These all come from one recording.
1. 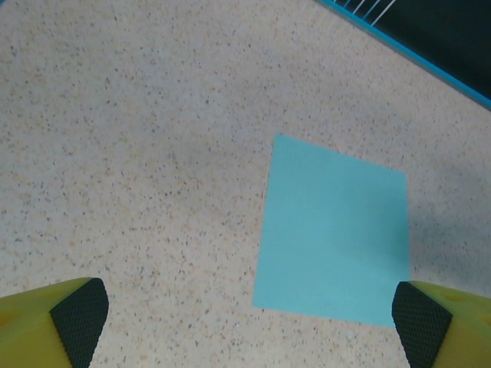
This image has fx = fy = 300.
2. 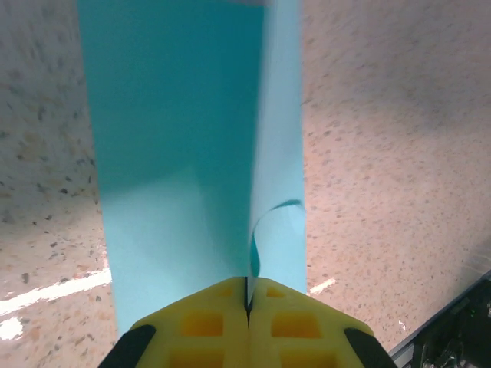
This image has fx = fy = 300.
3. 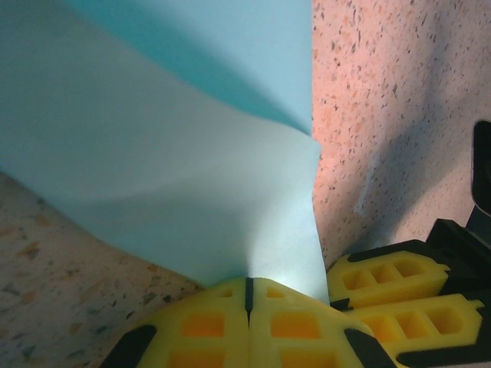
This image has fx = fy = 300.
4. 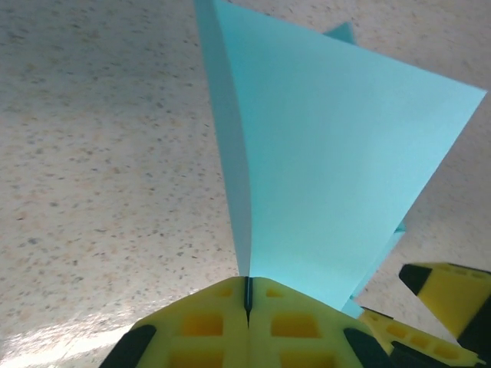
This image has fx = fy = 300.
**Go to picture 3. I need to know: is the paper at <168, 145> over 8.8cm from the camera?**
nope

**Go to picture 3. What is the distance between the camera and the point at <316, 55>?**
about 8.0cm

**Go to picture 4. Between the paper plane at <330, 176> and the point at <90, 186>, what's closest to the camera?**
the paper plane at <330, 176>

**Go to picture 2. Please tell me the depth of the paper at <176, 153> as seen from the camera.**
about 13.6cm

